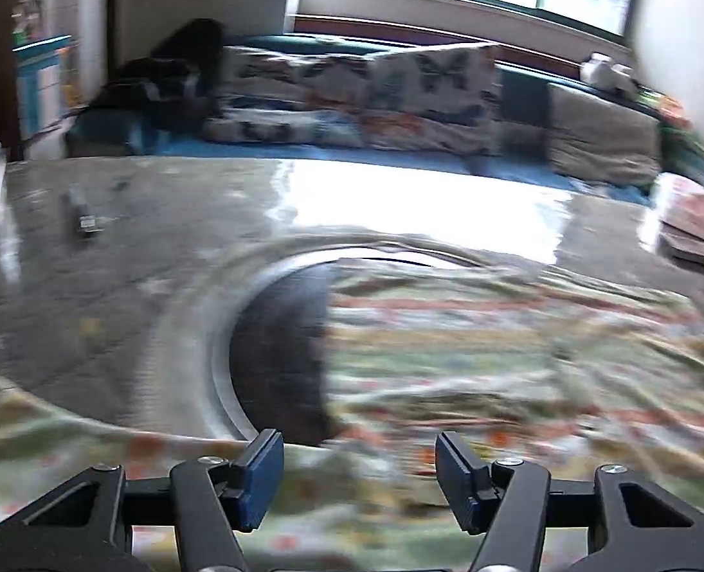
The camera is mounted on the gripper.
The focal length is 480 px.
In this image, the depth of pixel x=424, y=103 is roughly 71.8 inches.
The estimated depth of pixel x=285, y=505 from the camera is 7.9 inches.
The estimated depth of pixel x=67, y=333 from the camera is 11.1 inches.
